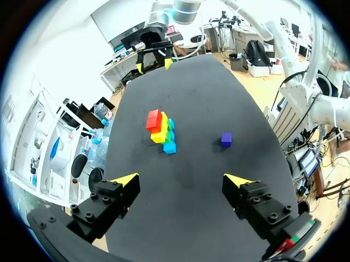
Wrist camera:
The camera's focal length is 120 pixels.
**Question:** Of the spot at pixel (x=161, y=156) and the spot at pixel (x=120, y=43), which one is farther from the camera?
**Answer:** The spot at pixel (x=120, y=43).

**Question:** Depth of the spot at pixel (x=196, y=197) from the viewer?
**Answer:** 27 cm.

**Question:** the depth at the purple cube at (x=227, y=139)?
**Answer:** 30 cm.

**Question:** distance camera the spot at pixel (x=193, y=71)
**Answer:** 59 cm.

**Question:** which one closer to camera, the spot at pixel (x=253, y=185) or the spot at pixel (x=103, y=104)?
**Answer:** The spot at pixel (x=253, y=185).

